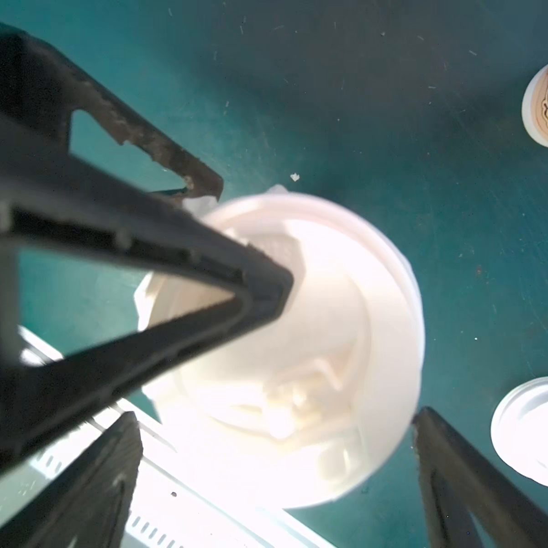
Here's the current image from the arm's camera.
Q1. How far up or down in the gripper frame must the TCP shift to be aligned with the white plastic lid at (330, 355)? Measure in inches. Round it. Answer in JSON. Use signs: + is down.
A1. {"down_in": -1}

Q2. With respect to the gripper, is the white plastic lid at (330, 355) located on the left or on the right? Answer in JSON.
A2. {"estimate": "right"}

